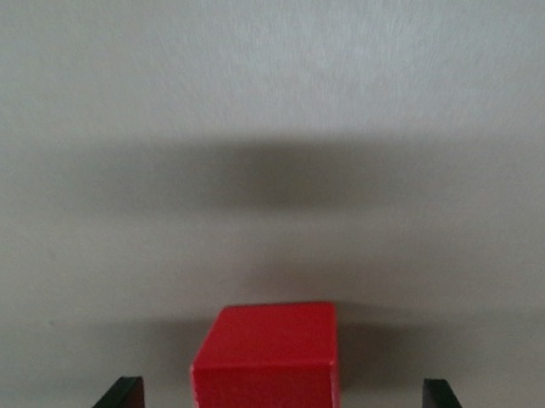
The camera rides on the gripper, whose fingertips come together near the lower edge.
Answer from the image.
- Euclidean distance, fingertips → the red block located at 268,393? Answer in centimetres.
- Approximately 0.6 cm
